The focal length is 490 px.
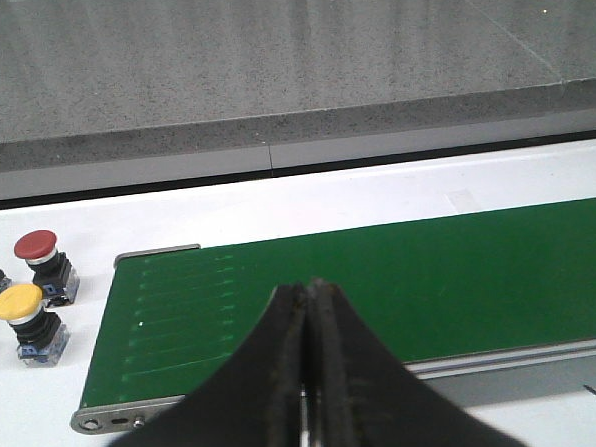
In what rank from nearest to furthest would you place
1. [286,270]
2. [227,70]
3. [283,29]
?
[286,270] < [227,70] < [283,29]

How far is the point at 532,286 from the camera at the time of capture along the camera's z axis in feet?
1.309

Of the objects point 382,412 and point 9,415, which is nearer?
point 382,412

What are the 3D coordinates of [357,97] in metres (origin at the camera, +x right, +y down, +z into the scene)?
(0.075, -0.159, 0.613)

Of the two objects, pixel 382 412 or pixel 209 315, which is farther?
pixel 209 315

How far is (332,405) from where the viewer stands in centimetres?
7.2

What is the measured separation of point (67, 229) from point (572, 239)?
1.811 ft

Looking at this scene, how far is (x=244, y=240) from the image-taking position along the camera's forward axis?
57.0 cm

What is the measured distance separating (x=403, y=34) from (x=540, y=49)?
0.661 ft

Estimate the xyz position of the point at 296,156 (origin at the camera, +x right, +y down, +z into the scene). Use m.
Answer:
(-0.002, -0.089, 0.650)

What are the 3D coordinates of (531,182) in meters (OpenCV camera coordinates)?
(0.294, -0.052, 0.615)

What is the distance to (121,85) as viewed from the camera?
2.253 ft

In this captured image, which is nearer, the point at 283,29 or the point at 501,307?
the point at 501,307

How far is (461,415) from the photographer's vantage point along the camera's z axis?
67mm

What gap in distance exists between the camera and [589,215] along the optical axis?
1.498 ft

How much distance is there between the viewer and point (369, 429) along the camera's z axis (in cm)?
6.3

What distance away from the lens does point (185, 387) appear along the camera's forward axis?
1.172 ft

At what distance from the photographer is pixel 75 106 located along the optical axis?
0.647 m

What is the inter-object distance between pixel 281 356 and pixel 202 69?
0.691 metres

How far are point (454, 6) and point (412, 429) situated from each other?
0.925 m

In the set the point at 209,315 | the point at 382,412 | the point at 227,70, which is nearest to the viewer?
the point at 382,412

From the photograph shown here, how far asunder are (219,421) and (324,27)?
82.9cm

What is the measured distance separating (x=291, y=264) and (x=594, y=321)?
241mm
